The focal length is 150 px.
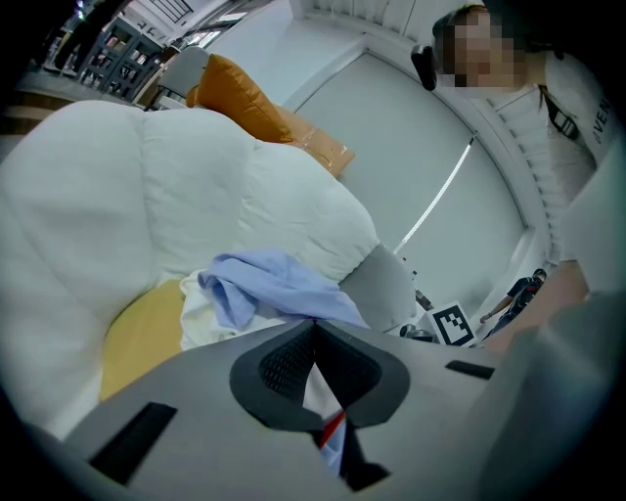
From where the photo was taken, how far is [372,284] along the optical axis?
38.3 centimetres

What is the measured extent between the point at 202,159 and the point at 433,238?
1961 mm

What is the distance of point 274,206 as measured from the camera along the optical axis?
0.319m

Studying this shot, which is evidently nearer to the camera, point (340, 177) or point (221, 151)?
point (221, 151)

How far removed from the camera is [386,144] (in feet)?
4.179

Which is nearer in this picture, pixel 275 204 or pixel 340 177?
pixel 275 204

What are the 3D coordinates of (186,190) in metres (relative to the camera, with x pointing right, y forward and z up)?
(-0.205, 0.188, 0.093)

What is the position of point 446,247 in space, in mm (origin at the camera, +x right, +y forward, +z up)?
(1571, 1385, 6)

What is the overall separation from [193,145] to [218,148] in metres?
0.051

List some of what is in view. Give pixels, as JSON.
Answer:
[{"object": "orange cushion", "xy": [245, 98]}]

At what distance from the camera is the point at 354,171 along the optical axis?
4.516 ft

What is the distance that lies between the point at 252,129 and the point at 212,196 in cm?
37.2

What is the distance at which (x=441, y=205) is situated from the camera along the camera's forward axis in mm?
1314

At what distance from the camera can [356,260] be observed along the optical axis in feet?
1.336

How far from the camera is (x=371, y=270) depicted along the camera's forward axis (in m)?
0.408

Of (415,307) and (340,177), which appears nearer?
(415,307)

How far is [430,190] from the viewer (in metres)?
1.302

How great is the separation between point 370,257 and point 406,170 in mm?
1453
